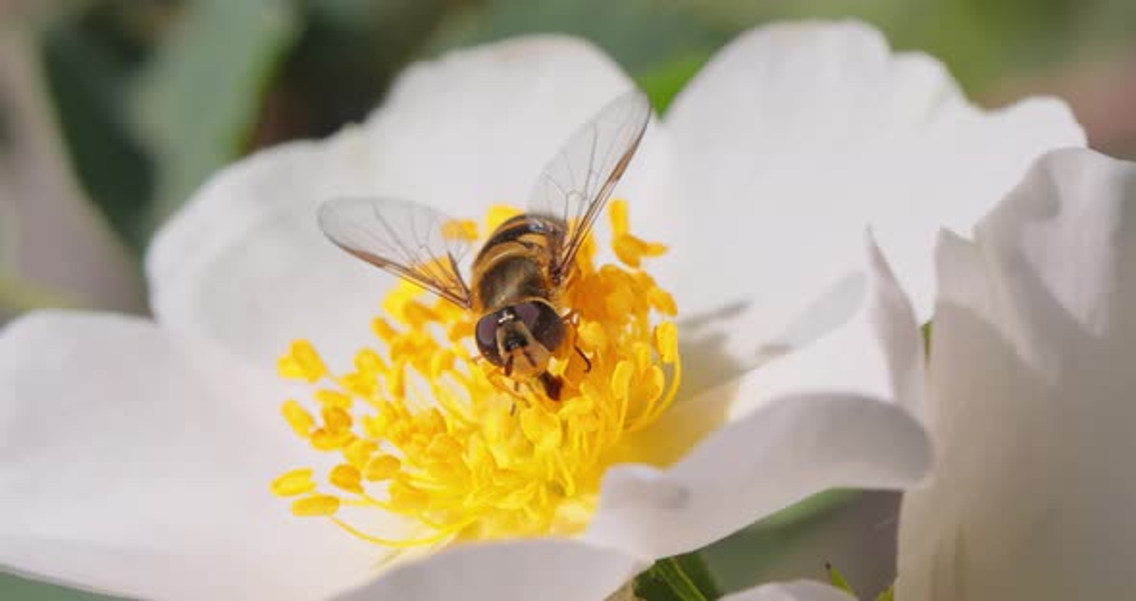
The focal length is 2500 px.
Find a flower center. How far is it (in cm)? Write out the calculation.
Location: (484, 417)
Edge pixels: (276, 494), (676, 332)
Size in the image = √((676 - 276)² + (494 - 332)²) = 432 px
True size ≈ 1.8 cm
Distance from the camera = focal length × true size / size in the image = 2500 × 1.8 / 432 = 10.4 cm
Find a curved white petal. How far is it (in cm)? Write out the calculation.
Location: (397, 153)
Edge pixels: (158, 318), (597, 52)
Size in the image = √((597 - 158)² + (318 - 52)²) = 513 px
True size ≈ 2.5 cm
Distance from the camera = focal length × true size / size in the image = 2500 × 2.5 / 513 = 12.2 cm
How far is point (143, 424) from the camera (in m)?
0.116
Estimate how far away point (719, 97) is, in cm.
11.4
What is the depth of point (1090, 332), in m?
0.088
